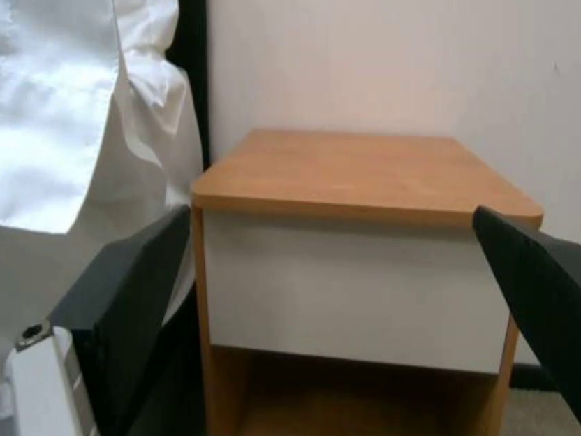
### checking depth order, pixel (142, 44) or pixel (200, 241) nearer the camera?
That's pixel (200, 241).

### Estimate depth: pixel (323, 277). Roughly is fine.
Around 39 centimeters.

### Depth reading at pixel (126, 384)? Roughly is fine.
Depth: 8 centimeters.

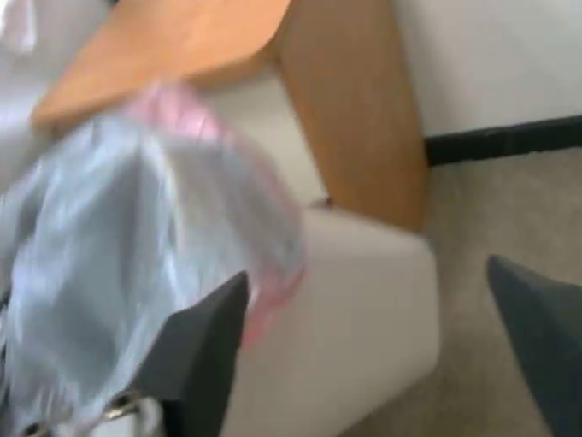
### checking depth order, pixel (567, 54) or pixel (436, 69) nearer the camera?
That's pixel (567, 54).

### Estimate depth: pixel (277, 124). Roughly is fine.
Around 45 centimeters.

### Depth reading at pixel (384, 421)? Roughly is fine.
Depth: 64 centimeters.

